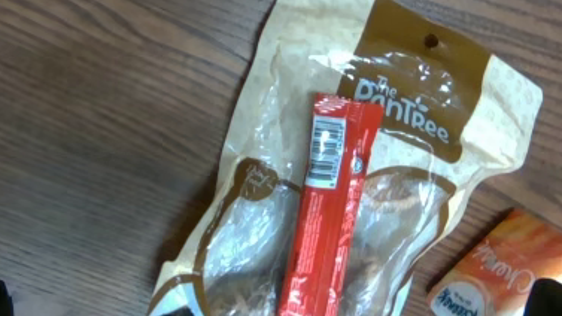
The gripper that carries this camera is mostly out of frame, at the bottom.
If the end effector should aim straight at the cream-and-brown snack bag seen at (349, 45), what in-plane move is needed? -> Move 4.3 centimeters to the right and 0.9 centimeters up to align with the cream-and-brown snack bag seen at (349, 45).
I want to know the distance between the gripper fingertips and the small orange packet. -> 21.0 centimeters, roughly.
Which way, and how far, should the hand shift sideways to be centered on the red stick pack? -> Looks like 3.9 centimeters to the right.
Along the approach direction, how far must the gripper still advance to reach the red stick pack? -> Something like 13.0 centimeters.
